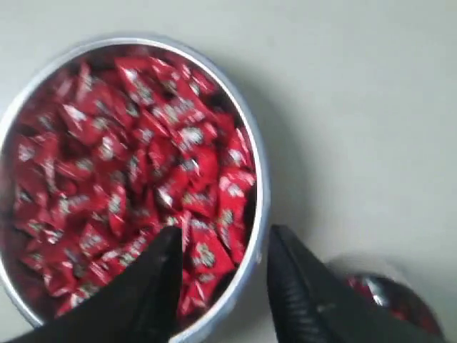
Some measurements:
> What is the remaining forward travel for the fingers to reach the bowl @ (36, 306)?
11.3 cm
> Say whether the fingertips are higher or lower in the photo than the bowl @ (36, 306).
higher
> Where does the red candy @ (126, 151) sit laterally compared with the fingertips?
7.7 cm to the left
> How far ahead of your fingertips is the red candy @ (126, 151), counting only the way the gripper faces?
16.1 cm
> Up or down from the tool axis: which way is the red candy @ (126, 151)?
down
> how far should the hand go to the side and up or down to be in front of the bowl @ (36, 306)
14.3 cm to the left, then 12.9 cm down
